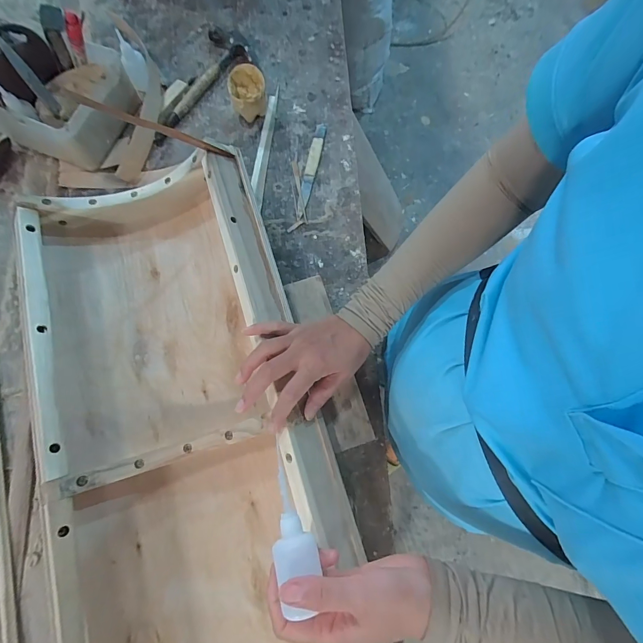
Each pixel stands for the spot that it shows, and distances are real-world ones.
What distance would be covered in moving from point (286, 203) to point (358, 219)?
0.371 ft

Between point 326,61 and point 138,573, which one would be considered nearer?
point 138,573

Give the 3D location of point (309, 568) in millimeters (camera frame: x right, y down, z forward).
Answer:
(-9, 179, 255)

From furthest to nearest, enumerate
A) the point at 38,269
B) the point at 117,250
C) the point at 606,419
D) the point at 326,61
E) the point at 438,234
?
the point at 326,61, the point at 117,250, the point at 38,269, the point at 438,234, the point at 606,419

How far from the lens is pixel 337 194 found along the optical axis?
0.54 meters

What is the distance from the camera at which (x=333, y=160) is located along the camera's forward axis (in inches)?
21.92

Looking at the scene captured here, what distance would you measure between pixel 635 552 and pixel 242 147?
623 millimetres

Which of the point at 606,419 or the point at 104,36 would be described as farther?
the point at 104,36

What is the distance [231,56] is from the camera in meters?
0.60

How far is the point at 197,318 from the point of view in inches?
18.60

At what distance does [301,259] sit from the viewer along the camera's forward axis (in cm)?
51.8

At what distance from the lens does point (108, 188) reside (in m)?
0.54

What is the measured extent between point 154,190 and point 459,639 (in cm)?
56.5

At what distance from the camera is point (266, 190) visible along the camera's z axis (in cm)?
54.5

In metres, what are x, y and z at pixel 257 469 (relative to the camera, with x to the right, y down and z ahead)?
(-0.075, 0.175, 0.415)

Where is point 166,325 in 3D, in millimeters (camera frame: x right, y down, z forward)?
(-210, 5, 476)

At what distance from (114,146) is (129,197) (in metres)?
0.14

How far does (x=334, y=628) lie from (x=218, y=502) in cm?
21.2

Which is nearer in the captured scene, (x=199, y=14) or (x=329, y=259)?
(x=329, y=259)

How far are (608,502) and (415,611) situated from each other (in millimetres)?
149

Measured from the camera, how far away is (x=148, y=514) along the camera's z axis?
1.337 feet

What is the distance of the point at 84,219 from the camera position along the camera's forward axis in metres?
0.49

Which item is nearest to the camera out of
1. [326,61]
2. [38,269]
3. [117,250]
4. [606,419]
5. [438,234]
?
[606,419]
